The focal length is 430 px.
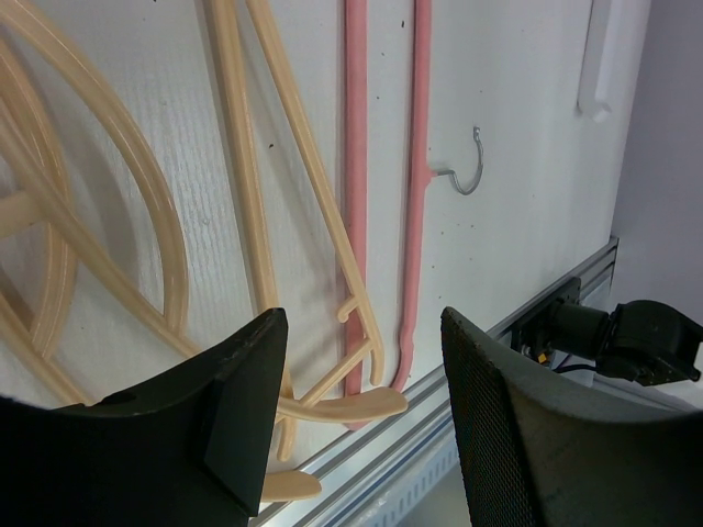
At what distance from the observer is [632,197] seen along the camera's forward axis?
28.05 inches

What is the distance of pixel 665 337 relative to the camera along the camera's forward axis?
1.434 feet

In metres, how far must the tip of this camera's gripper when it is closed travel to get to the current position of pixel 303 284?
0.095

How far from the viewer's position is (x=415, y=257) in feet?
0.996

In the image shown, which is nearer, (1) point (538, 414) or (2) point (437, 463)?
(1) point (538, 414)

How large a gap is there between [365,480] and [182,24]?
313mm

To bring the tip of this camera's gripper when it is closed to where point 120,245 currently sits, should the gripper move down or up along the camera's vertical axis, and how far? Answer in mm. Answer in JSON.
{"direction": "up", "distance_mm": 27}

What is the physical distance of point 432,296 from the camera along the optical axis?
34.2cm

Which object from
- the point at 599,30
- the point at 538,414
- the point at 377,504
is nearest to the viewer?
the point at 538,414

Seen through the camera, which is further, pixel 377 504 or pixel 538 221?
pixel 538 221

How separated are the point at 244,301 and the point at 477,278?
0.244 metres

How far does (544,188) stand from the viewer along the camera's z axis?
1.508 ft

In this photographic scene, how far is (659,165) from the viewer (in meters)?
0.676

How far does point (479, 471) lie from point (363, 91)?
0.647ft

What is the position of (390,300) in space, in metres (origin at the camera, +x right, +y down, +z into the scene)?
(0.023, 0.025, 0.301)

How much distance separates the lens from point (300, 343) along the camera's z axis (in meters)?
0.247

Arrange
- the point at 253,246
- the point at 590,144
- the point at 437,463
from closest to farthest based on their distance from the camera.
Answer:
the point at 253,246 → the point at 437,463 → the point at 590,144

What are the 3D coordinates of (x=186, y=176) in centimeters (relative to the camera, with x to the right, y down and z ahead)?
(-7.1, -3.7, 17.8)

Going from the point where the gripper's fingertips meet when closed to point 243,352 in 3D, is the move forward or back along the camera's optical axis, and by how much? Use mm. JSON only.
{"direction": "back", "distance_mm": 46}

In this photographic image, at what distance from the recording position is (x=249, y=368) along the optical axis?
0.105 meters

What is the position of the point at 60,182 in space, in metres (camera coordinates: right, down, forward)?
(-0.100, -0.027, 0.143)

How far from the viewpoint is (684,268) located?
2.281ft

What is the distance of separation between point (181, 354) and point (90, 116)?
9.4 centimetres

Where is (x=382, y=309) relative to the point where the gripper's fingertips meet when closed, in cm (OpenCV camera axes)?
(1.7, 1.2, 14.8)

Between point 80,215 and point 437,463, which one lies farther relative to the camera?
point 437,463

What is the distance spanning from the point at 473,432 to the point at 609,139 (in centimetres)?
62.1

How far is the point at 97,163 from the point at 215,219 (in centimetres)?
5.2
